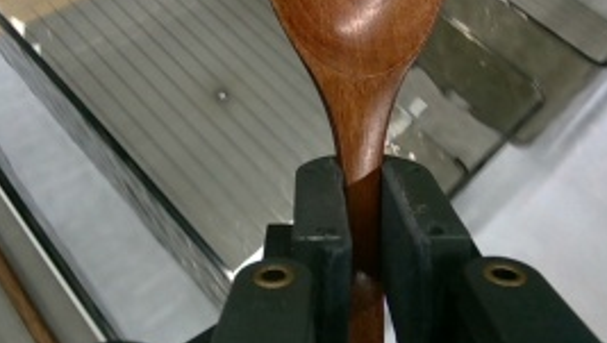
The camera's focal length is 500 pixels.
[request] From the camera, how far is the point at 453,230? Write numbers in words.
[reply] seven centimetres
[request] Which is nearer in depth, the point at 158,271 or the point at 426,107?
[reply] the point at 158,271
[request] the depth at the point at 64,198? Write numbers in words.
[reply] twenty-four centimetres
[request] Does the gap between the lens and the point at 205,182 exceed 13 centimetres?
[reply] yep
